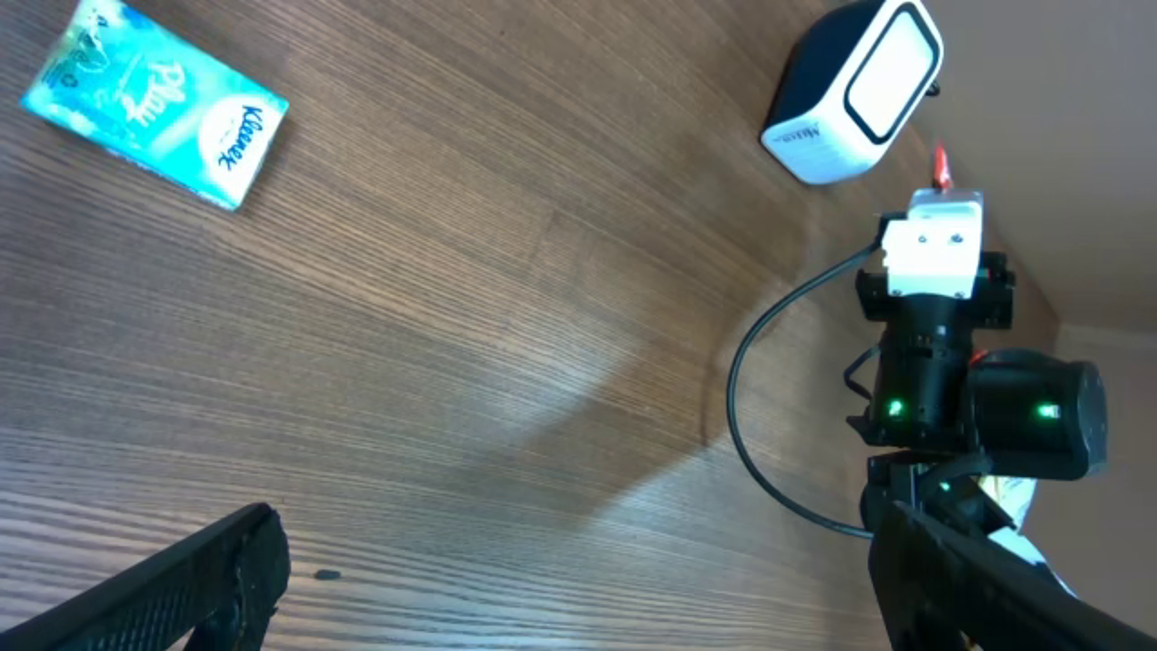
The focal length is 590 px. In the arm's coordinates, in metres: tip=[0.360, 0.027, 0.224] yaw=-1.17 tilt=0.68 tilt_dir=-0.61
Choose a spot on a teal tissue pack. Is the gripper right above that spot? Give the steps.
Teal tissue pack: pixel (131, 87)
Going straight down, the gripper lands at: (306, 347)
Error right in the image: about -0.063 m
Error up in the image: about 0.108 m
Image right, in the arm's axes = (cos(yaw), sin(yaw)) = (cos(-1.17), sin(-1.17)) = (0.390, -0.921)
Image up, in the arm's axes = (-sin(yaw), cos(yaw)) = (0.921, 0.390)
Move = error right * image right + error up * image up = -0.063 * (0.390, -0.921) + 0.108 * (0.921, 0.390) = (0.075, 0.100) m
New position = tip + move = (0.360, 0.027) + (0.075, 0.100) = (0.435, 0.127) m
Distance to move = sqrt(0.075^2 + 0.100^2) = 0.125 m
Lined up (within 0.02 m)? 0.125 >= 0.02, so no
